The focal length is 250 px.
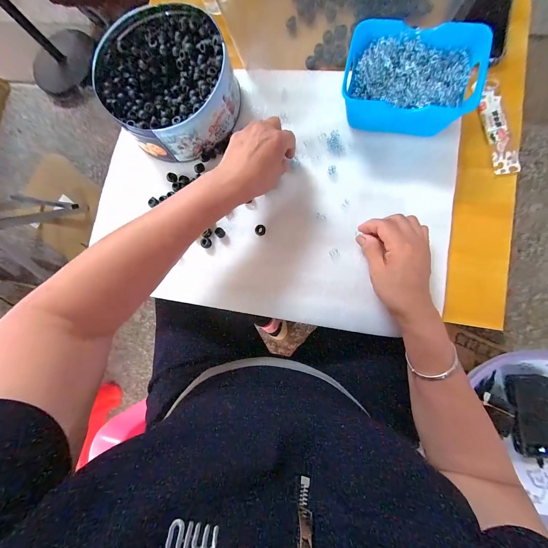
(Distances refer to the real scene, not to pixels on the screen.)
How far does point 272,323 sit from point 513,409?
0.57m

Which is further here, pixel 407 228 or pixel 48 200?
pixel 48 200

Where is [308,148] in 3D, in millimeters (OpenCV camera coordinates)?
(51, -185, 366)

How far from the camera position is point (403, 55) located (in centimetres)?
30.4

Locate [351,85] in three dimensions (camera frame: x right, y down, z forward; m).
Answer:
(0.101, -0.246, 0.325)

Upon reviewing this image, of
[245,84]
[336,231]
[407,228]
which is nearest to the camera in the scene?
[407,228]

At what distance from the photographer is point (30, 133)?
1213 millimetres

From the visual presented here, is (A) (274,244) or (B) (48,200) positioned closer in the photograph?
(A) (274,244)

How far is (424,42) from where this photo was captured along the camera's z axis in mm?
296

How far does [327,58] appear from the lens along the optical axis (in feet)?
1.25

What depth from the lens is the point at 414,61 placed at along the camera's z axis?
30.4 centimetres

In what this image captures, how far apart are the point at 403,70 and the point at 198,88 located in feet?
0.93

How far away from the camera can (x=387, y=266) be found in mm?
291

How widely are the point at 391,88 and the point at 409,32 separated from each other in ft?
0.20

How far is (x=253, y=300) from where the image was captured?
1.210 feet

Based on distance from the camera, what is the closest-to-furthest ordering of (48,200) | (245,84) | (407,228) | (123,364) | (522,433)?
(407,228) < (245,84) < (522,433) < (123,364) < (48,200)

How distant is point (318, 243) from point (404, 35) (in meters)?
0.27

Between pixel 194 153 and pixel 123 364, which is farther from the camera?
pixel 123 364

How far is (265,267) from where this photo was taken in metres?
0.37

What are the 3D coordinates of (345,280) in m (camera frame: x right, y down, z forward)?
(0.099, 0.009, 0.343)

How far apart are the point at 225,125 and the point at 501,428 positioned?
778mm

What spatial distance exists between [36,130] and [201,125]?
146.4cm

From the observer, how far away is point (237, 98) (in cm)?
39.0
